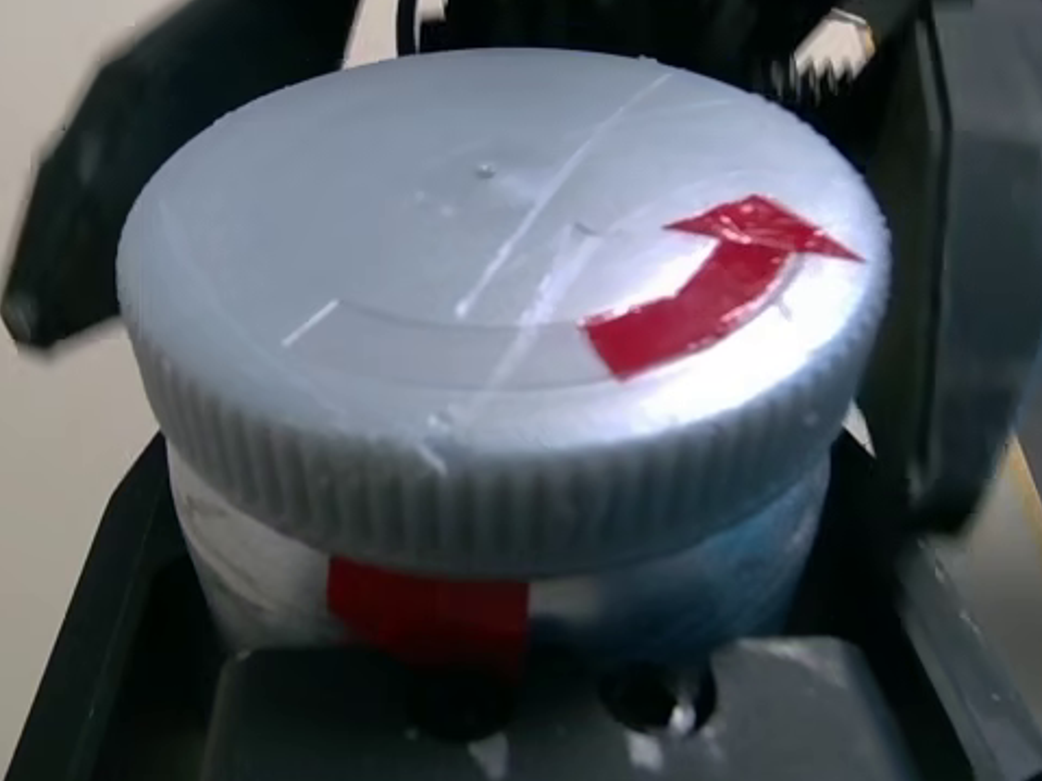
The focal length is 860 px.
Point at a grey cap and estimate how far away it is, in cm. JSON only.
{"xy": [479, 314], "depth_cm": 6.3}
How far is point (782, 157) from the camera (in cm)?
7.5
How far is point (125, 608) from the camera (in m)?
0.075
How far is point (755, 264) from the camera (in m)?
0.064
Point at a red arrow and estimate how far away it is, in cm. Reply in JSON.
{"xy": [758, 233], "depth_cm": 6.7}
